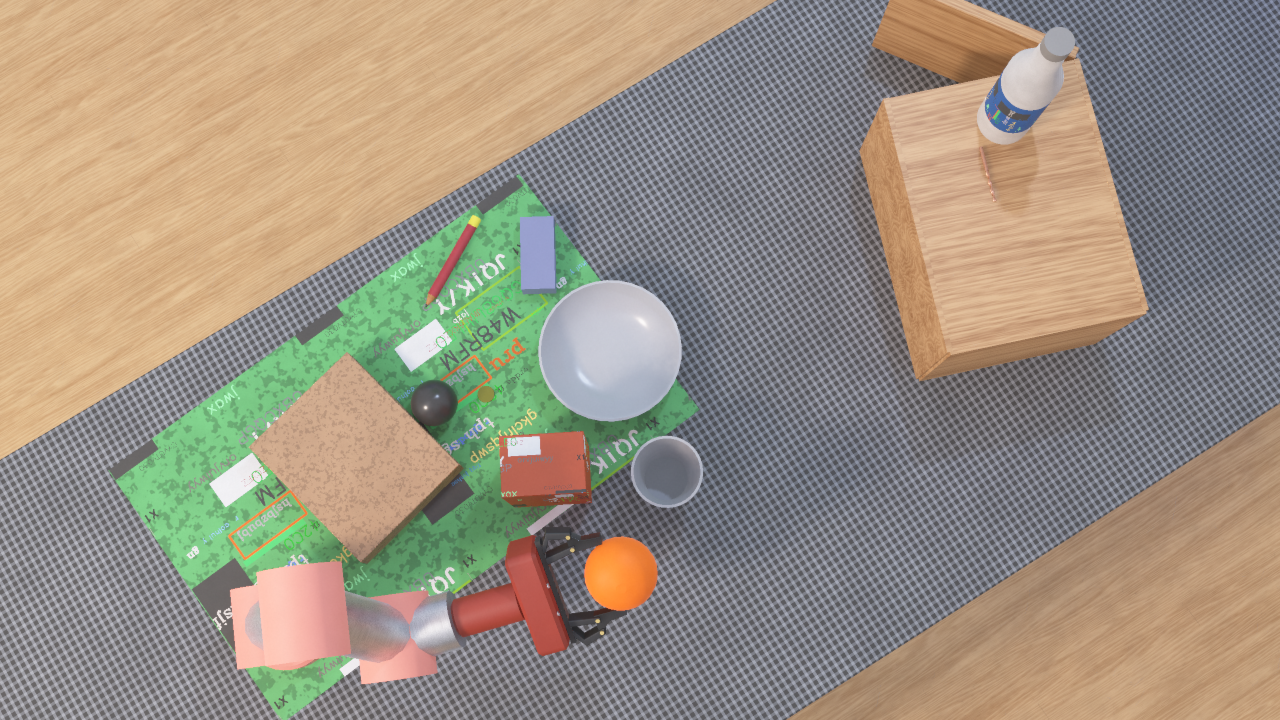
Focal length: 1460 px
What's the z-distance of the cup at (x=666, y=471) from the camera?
about 1.78 meters
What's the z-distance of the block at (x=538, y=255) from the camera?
about 1.80 meters
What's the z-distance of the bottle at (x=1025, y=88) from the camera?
about 1.50 meters
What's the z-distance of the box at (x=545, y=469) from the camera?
about 1.62 meters
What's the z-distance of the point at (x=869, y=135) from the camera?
about 1.77 meters
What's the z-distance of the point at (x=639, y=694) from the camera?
about 1.74 meters
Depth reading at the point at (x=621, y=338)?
about 1.81 meters
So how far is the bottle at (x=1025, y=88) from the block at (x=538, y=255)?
about 0.62 meters
